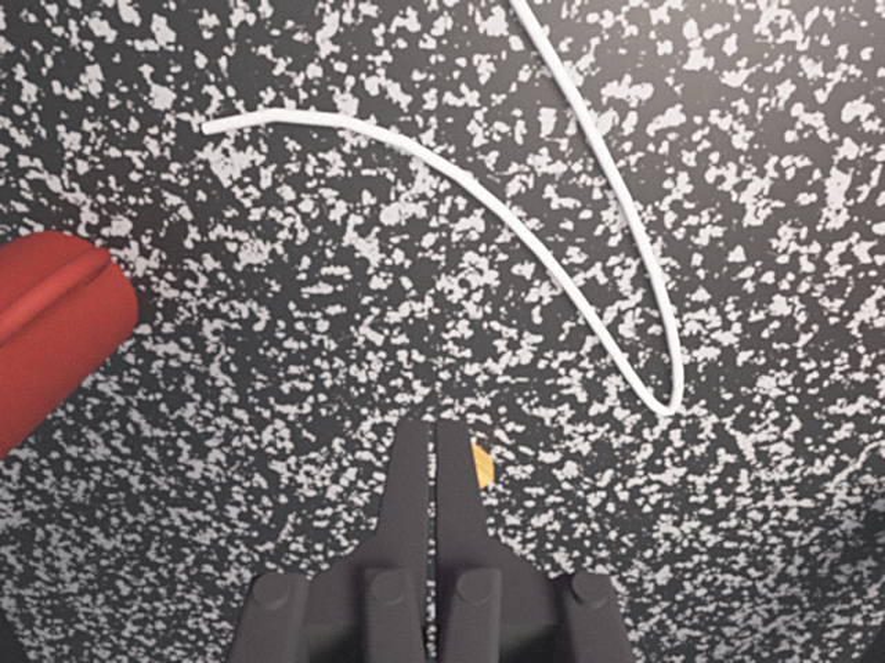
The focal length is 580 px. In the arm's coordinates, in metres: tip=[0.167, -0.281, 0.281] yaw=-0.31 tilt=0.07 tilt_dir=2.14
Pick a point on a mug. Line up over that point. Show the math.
Mug: at (60, 329)
Where the gripper would land: (455, 179)
Gap right in the image ~ -0.185 m
Gap up in the image ~ -0.060 m
Image right, in the arm's axes = (cos(yaw), sin(yaw)) = (cos(-0.31), sin(-0.31)) = (0.952, -0.305)
Image up, in the arm's axes = (-sin(yaw), cos(yaw)) = (0.305, 0.952)
Move = gap right * image right + gap up * image up = -0.185 * (0.952, -0.305) + (-0.060) * (0.305, 0.952) = (-0.194, -0.001) m
Goal = tip + move = (0.167, -0.281) + (-0.194, -0.001) = (-0.027, -0.282) m
Distance to move = sqrt((-0.194)**2 + (-0.001)**2) = 0.194 m
Lined up before the move (within 0.02 m)? 0.194 >= 0.02, so no
